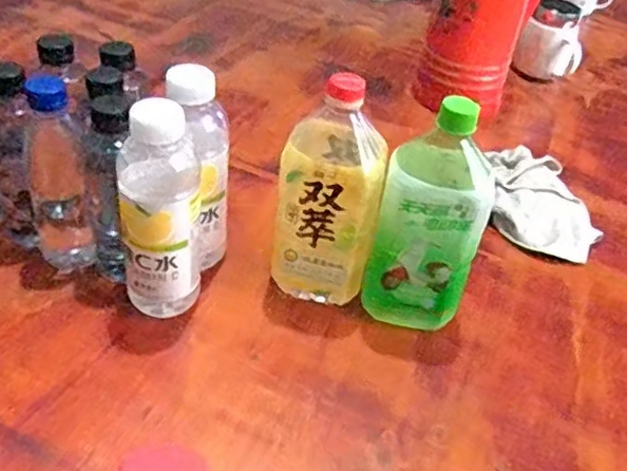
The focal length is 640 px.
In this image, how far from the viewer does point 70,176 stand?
595 mm

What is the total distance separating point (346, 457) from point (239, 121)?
0.51 m

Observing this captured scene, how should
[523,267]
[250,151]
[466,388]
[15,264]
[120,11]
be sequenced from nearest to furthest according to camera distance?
[466,388]
[15,264]
[523,267]
[250,151]
[120,11]

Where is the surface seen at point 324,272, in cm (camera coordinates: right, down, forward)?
(1.0, 3.4, 58.8)

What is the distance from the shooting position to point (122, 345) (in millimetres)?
559

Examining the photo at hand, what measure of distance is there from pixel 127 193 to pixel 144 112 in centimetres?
7.1

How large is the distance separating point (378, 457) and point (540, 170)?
0.43 meters

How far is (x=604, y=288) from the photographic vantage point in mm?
680

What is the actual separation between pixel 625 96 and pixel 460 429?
0.75 m

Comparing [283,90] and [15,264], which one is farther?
[283,90]

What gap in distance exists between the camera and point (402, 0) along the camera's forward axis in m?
1.25

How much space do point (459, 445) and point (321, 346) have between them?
144 millimetres

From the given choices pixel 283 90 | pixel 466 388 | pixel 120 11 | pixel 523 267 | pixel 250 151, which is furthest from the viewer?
pixel 120 11

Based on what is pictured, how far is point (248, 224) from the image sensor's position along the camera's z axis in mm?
710

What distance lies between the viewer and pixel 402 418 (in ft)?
1.75

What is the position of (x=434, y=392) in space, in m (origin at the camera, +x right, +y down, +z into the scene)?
(0.104, 0.135, 0.556)

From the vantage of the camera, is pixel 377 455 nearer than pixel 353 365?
Yes

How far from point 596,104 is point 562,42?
111mm

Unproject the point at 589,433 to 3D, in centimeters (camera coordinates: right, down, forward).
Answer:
(23.2, 16.6, 54.1)

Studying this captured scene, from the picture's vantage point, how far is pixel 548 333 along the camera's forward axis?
24.49 inches

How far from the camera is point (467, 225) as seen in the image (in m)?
0.53

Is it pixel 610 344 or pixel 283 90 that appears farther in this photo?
pixel 283 90

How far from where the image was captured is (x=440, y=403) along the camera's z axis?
0.55 metres
